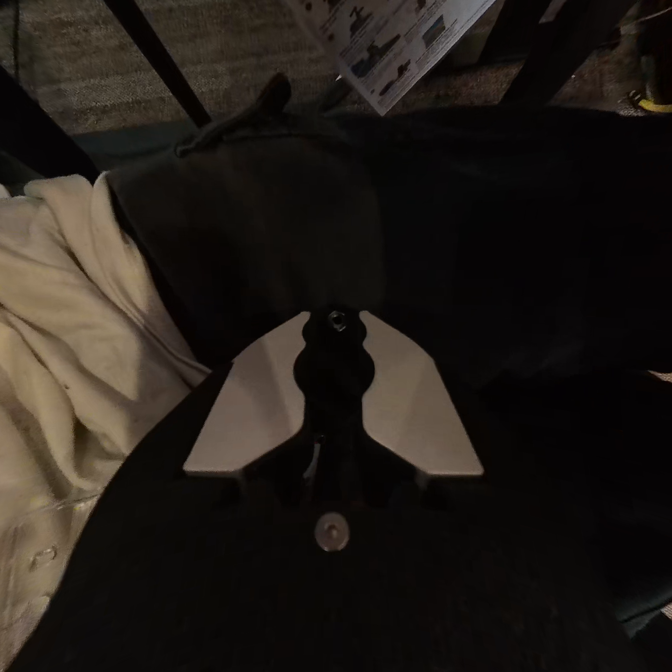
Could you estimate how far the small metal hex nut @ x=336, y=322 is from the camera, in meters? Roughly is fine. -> approx. 0.15 m
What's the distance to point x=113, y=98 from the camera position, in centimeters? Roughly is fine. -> approx. 75 cm
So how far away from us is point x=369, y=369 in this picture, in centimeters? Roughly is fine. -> approx. 9 cm
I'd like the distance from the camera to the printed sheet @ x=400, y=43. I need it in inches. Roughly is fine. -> approx. 18 in
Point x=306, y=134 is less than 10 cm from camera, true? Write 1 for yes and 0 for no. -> 0
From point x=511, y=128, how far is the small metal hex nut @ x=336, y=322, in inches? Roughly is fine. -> approx. 6 in
